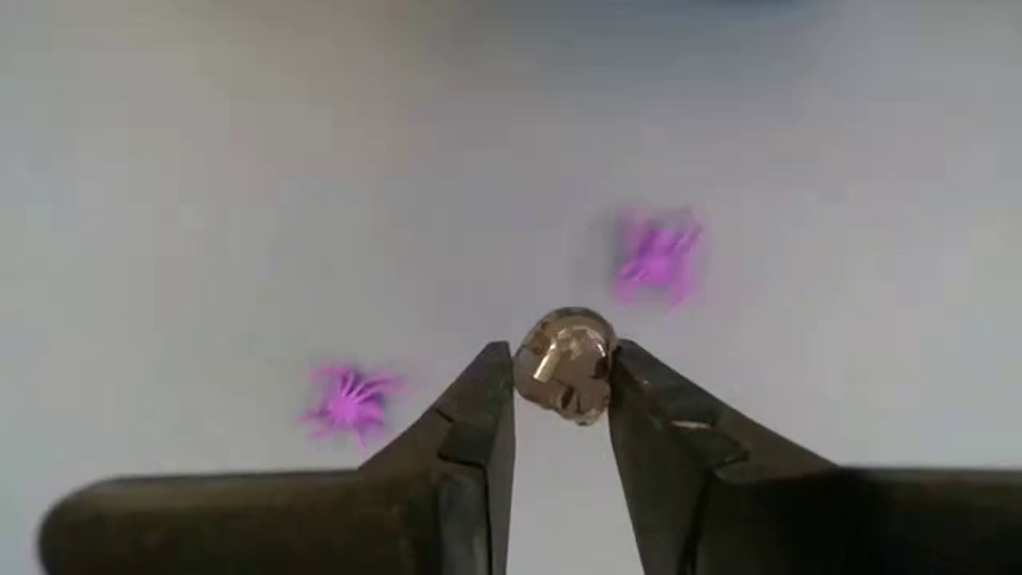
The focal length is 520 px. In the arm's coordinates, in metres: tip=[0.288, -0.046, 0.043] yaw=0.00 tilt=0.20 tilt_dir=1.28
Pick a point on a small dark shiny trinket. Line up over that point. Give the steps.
Small dark shiny trinket: at (569, 360)
Going straight down, the gripper lands at: (557, 376)
Offset right in the image: about 0.000 m
Offset up in the image: about 0.006 m
Image right, in the arm's axes = (cos(yaw), sin(yaw)) = (cos(0.00), sin(0.00)) = (1.000, 0.000)
Image up, in the arm's axes = (-sin(yaw), cos(yaw)) = (0.000, 1.000)
Move = offset right * image right + offset up * image up = 0.000 * (1.000, 0.000) + 0.006 * (0.000, 1.000) = (0.000, 0.006) m
Goal = tip + move = (0.288, -0.046) + (0.000, 0.006) = (0.288, -0.040) m
Length of the move = sqrt(0.000^2 + 0.006^2) = 0.006 m
Lined up already (within 0.02 m)? 0.006 < 0.02, so yes
